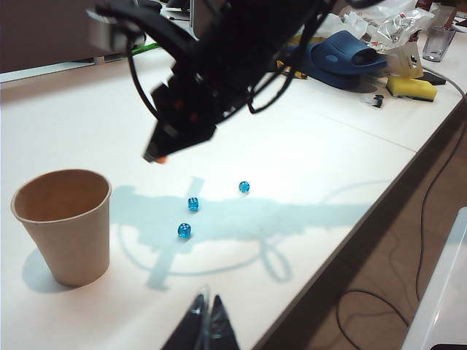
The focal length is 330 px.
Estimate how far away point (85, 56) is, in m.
0.770
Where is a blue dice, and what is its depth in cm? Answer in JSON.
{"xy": [184, 229], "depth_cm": 37.8}
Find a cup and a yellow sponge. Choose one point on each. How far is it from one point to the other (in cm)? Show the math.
Cup: at (60, 207), depth ≈ 31.6 cm
Yellow sponge: at (416, 89), depth ≈ 83.2 cm
Gap in the image plane ≈ 65.8 cm
Depth gap = 83.2 - 31.6 = 51.6 cm
Straight-line distance = √(gap in the image plane² + depth gap²) = √(65.8² + 51.6²) = 83.6 cm
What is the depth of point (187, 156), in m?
0.521
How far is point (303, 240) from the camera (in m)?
0.397
